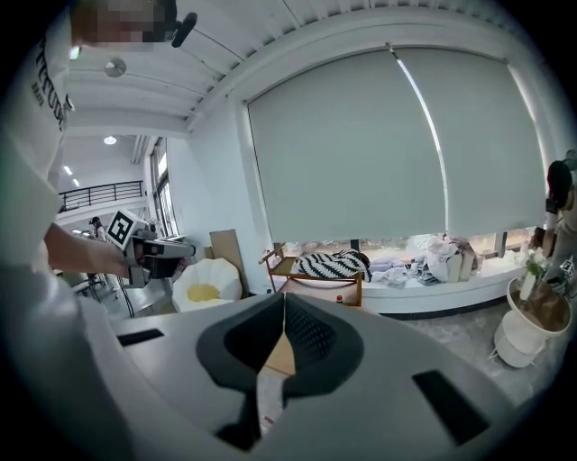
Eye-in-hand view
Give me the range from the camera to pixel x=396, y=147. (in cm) 81.8 centimeters
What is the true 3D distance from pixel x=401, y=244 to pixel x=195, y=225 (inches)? 117.2 inches
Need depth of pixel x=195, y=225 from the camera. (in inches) 84.5 inches
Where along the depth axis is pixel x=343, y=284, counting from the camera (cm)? 106.5 centimeters
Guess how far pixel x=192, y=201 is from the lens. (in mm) 2039 millimeters
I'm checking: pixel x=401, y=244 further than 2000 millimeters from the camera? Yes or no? no
